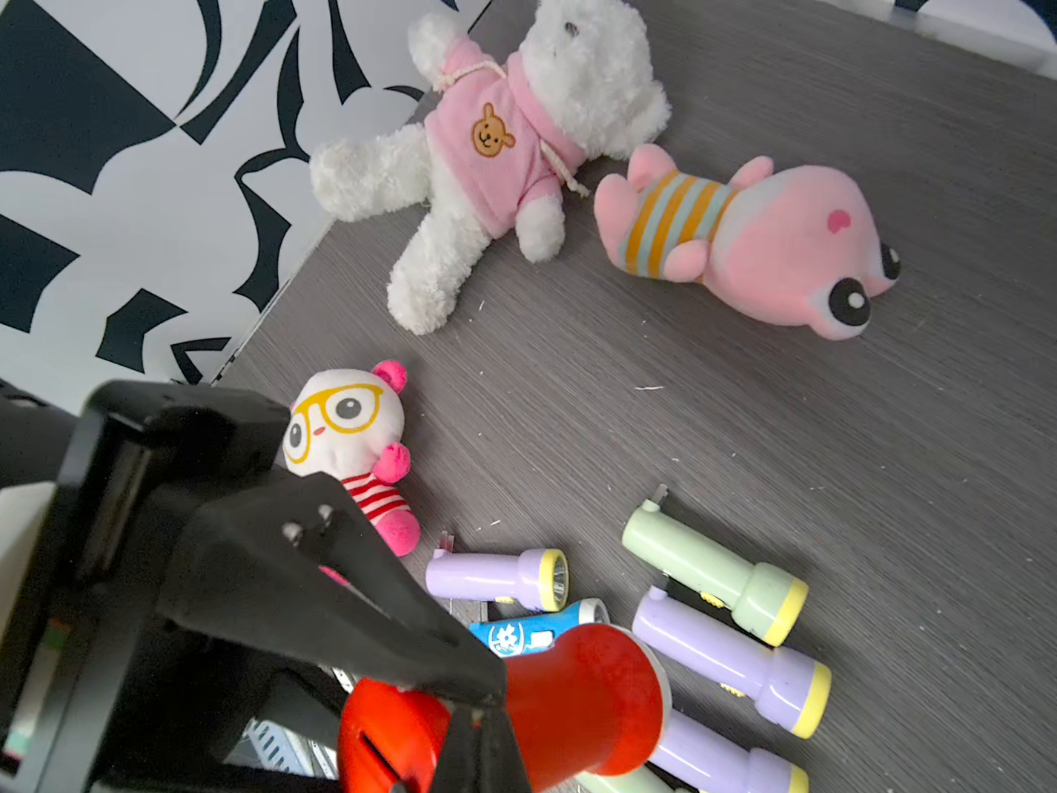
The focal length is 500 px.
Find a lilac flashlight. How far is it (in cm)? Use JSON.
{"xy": [781, 678], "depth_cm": 31.5}
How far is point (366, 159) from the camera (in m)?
0.445
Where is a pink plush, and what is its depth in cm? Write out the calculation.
Pixel: (771, 239)
Opposite edges: (597, 191), (899, 272)
Apparent span = √((899 - 597)² + (272 - 191)²) = 313 px
Physical span ≈ 21.5 cm
Distance from the camera = focal length × physical span / apparent span = 500 × 21.5 / 313 = 34.3 cm
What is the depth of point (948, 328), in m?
0.350
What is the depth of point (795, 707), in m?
0.306
